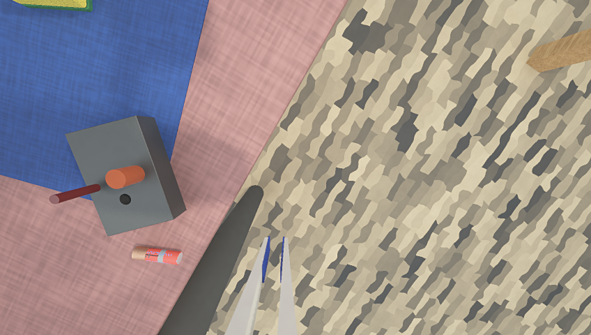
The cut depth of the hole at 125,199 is 0.3 in.
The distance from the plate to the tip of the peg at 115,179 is 1.0 in.
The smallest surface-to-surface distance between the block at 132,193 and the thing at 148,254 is 1.0 in.
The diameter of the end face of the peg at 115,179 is 0.7 in.
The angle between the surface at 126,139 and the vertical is 90°.
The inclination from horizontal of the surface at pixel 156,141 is 90°.
